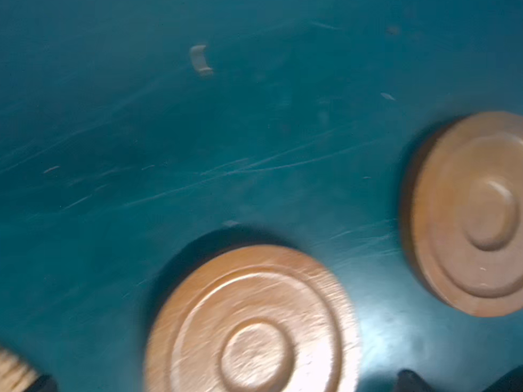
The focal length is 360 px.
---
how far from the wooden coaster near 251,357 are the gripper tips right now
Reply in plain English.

Roughly 3.5 inches.

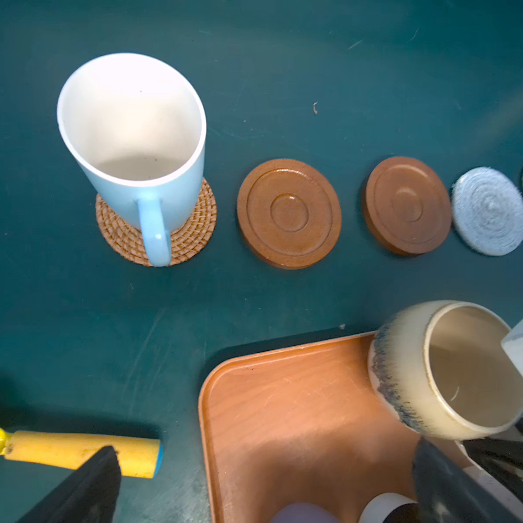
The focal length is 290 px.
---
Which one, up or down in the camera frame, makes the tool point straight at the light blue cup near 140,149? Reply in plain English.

Head up to aim at the light blue cup near 140,149.

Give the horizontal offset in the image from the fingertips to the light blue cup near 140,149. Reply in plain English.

3.8 inches to the left.

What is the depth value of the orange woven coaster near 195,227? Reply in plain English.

10.8 inches, roughly.

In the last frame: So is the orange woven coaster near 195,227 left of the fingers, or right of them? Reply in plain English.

The answer is left.

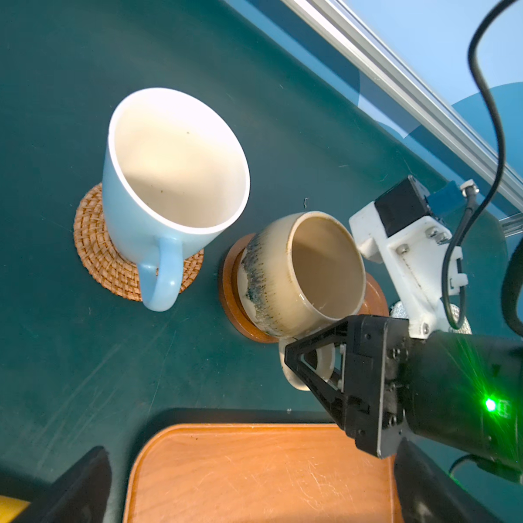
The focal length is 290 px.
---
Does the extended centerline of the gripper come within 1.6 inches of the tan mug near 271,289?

Yes

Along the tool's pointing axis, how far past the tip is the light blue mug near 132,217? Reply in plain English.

Looks like 3.7 inches.

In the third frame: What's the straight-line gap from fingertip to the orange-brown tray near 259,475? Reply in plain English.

approx 7.8 inches

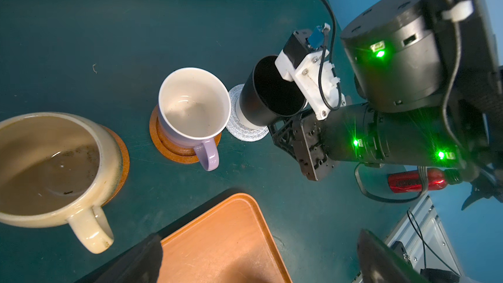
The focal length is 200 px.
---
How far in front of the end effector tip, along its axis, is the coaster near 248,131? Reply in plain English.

10.0 inches more.

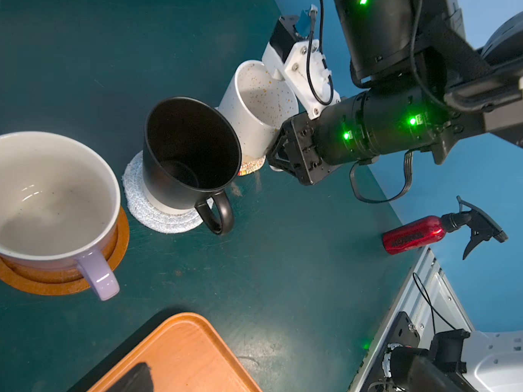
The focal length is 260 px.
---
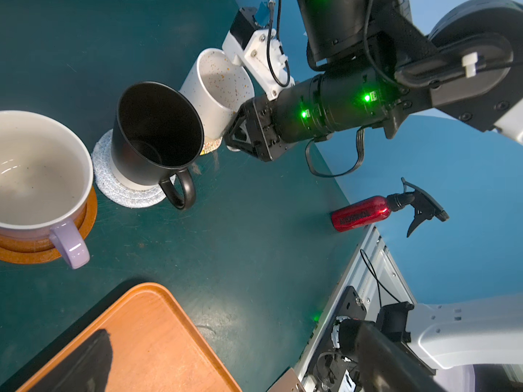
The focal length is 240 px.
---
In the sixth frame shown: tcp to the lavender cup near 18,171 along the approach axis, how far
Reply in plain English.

Close to 6.2 inches.

